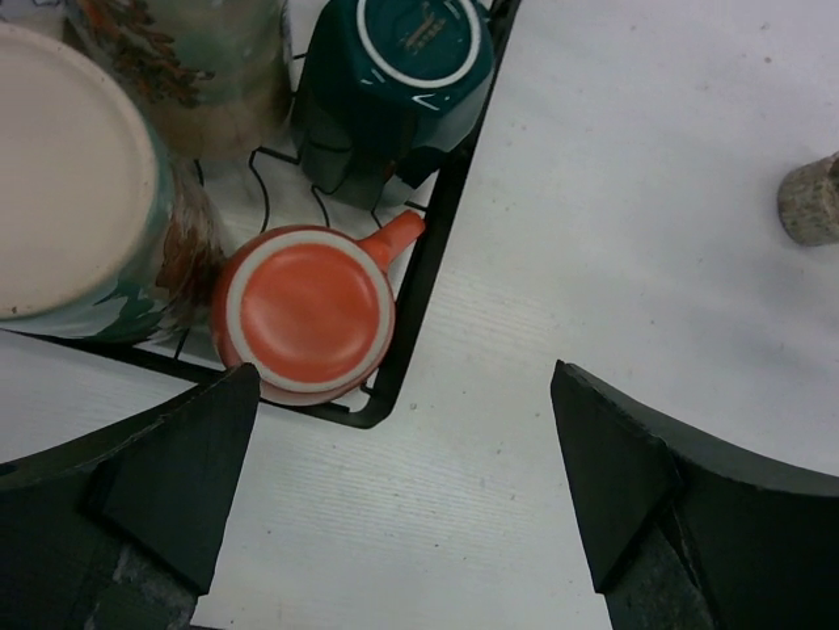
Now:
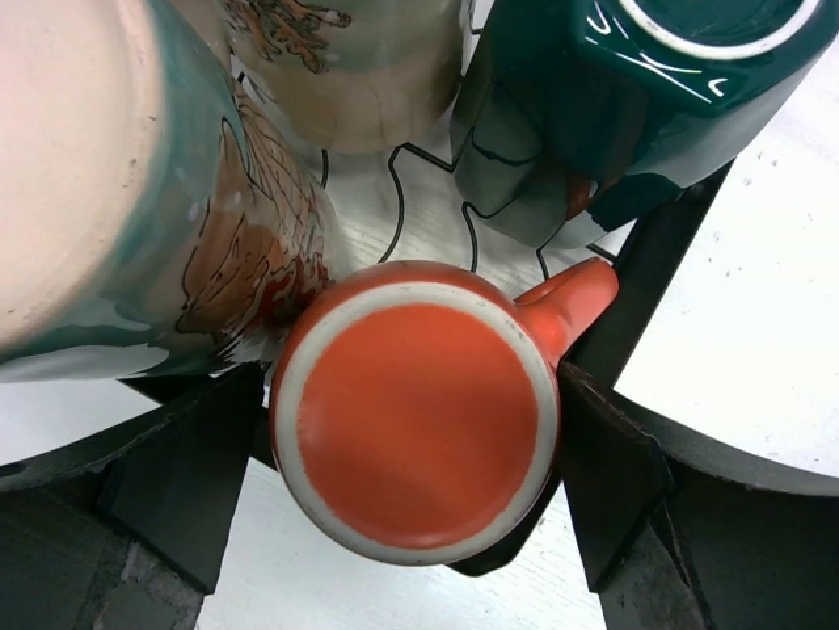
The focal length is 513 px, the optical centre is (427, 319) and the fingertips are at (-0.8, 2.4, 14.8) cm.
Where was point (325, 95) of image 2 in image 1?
[197, 122]
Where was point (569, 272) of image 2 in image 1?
[392, 222]
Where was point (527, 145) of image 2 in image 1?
[345, 141]
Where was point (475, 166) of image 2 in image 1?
[314, 157]
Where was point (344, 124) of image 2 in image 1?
[209, 139]
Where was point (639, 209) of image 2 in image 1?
[428, 168]
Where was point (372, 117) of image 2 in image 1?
[231, 132]
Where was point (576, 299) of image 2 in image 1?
[394, 234]
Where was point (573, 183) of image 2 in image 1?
[380, 161]
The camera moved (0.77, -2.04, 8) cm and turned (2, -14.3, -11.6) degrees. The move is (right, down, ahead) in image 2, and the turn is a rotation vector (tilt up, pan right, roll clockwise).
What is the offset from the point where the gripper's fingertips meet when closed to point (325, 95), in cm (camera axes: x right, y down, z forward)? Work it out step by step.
Match in image 1: (197, 122)
Lens distortion: small
Without the rotation = (197, 122) rotated by (-2, 14.3, 11.6) degrees = (377, 128)
Shift in x = 377 - 325 = 52 px
Pixels from centre = 377 - 427 = -50 px
Depth = (focal length * move right - pixels from centre * move ahead) / shift = (513 * 0.77 - (-50) * 8) / 52 = (395.01 - (-400)) / 52 = 795.01 / 52 = 15.3 cm
Right of the camera = (x - centre x) * depth / focal length = (325 - 427) * 15.3 / 513 = -3.0 cm
Down from the camera = (y - centre y) * depth / focal length = (95 - 319) * 15.3 / 513 = -6.7 cm
From the fingertips = (right, down, depth) - fingertips = (-3.0, -6.7, 15.3) - (-0.8, 2.4, 14.8) = (-2.2, -9.1, 0.5) cm
Between the fingers? no
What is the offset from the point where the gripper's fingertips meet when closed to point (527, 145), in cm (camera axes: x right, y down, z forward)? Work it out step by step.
Match in image 1: (345, 141)
Lens distortion: small
Without the rotation = (345, 141) rotated by (-2, 14.3, 11.6) degrees = (508, 161)
Shift in x = 508 - 527 = -19 px
Pixels from centre = 508 - 427 = 81 px
Depth = (focal length * move right - pixels from centre * move ahead) / shift = (513 * 0.77 - 81 * 8) / (-19) = (395.01 - 648) / (-19) = -252.99 / (-19) = 13.3 cm
Right of the camera = (x - centre x) * depth / focal length = (527 - 427) * 13.3 / 513 = 2.6 cm
Down from the camera = (y - centre y) * depth / focal length = (145 - 319) * 13.3 / 513 = -4.5 cm
From the fingertips = (right, down, depth) - fingertips = (2.6, -4.5, 13.3) - (-0.8, 2.4, 14.8) = (3.4, -6.9, -1.5) cm
Between the fingers? no
